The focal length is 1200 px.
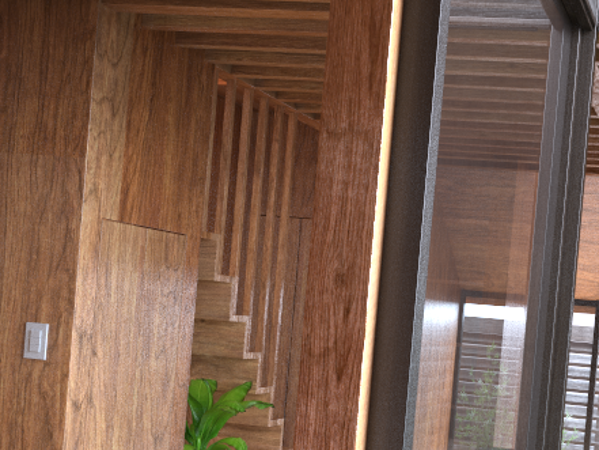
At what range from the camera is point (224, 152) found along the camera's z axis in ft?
18.3

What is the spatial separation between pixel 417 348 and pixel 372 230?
21cm

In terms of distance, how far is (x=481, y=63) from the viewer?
8.32ft

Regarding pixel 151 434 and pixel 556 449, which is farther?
pixel 151 434

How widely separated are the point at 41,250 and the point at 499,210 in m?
2.06

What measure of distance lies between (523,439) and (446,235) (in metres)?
1.34

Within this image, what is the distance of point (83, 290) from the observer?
14.3 ft

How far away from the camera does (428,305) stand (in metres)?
2.23

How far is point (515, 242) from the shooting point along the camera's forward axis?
10.1 ft

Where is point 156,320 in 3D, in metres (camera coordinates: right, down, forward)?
(-0.56, 0.38, 4.91)

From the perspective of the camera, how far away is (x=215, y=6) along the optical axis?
168 inches

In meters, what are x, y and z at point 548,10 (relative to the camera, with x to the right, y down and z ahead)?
(0.68, -0.59, 3.32)

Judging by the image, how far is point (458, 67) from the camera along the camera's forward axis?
2.34 m

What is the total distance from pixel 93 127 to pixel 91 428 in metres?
1.08

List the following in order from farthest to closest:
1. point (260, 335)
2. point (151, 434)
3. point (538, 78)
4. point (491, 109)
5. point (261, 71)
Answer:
point (260, 335) > point (261, 71) > point (151, 434) > point (538, 78) > point (491, 109)

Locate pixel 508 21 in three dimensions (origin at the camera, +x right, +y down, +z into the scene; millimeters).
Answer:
(481, -469, 2787)

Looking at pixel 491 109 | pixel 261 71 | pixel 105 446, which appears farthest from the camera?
pixel 261 71

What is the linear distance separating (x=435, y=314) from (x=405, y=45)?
61 centimetres

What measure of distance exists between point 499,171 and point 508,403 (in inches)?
27.8

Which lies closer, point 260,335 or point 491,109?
point 491,109

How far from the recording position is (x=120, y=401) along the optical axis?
4662mm

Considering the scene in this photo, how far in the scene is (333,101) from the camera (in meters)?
1.87

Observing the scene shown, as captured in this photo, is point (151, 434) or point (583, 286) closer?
point (151, 434)
